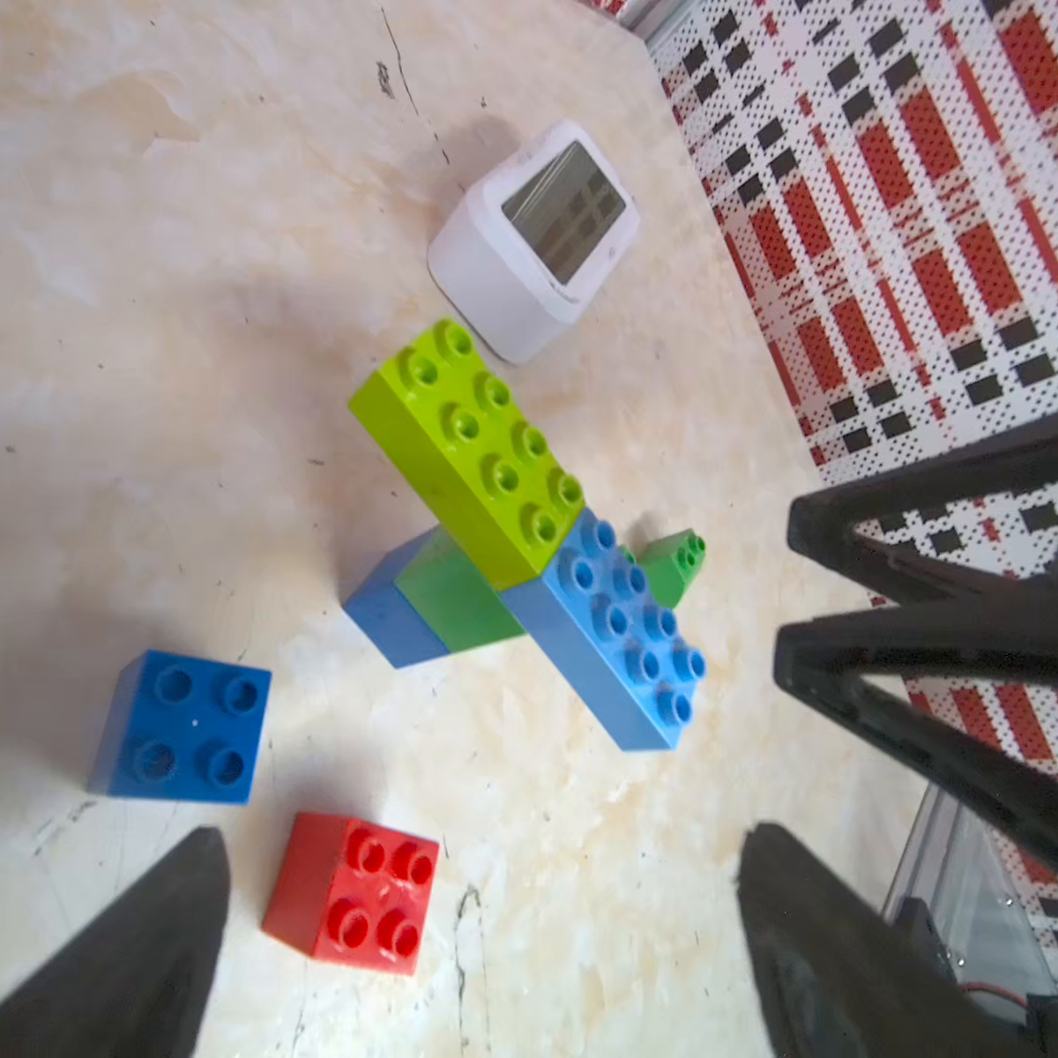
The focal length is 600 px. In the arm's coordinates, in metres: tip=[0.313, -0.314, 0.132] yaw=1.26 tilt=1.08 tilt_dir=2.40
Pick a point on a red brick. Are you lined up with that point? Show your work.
Red brick: at (350, 894)
Spot straight below the gripper: (240, 850)
Offset right in the image ≈ 0.019 m
Offset up in the image ≈ -0.010 m
Image right, in the arm's axes = (cos(yaw), sin(yaw)) = (cos(1.26), sin(1.26)) = (0.306, 0.952)
Image up, in the arm's axes = (-sin(yaw), cos(yaw)) = (-0.952, 0.306)
Move = offset right × image right + offset up × image up = 0.019 × (0.306, 0.952) + (-0.010) × (-0.952, 0.306) = (0.015, 0.015) m
Target = tip + move = (0.313, -0.314) + (0.015, 0.015) = (0.328, -0.299) m
Distance to move = √(0.015² + 0.015²) = 0.021 m
Lined up (within 0.02 m)? 0.021 ≥ 0.02, so no
